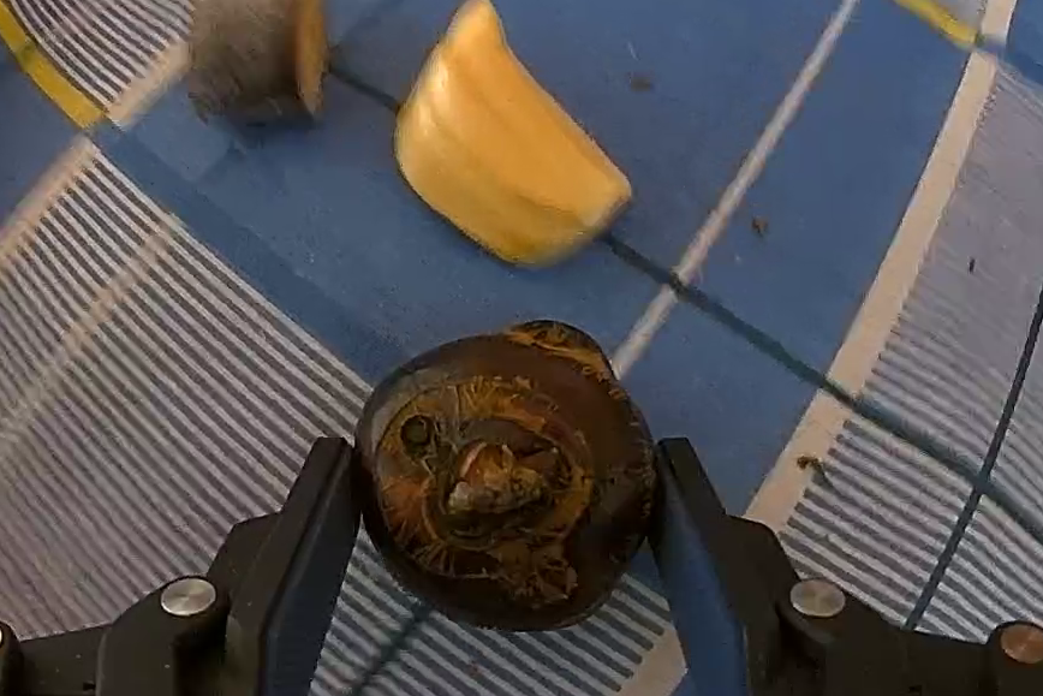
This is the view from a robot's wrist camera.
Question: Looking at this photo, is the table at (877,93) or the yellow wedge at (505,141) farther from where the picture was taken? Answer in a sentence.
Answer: Given the table at (877,93) and the yellow wedge at (505,141), the farther one from the lens is the table.

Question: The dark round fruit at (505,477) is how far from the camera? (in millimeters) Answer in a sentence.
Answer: Seen from the camera, the dark round fruit at (505,477) lies at a depth of 98 mm.

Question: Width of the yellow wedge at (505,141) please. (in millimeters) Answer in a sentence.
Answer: The true width of the yellow wedge at (505,141) is 32 mm.

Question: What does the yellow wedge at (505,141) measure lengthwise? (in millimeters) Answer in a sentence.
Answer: The estimate for the length of the yellow wedge at (505,141) is 45 mm.

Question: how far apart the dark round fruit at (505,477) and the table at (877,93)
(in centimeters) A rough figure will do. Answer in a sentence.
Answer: The Euclidean distance from the dark round fruit at (505,477) to the table at (877,93) measures 13 cm.

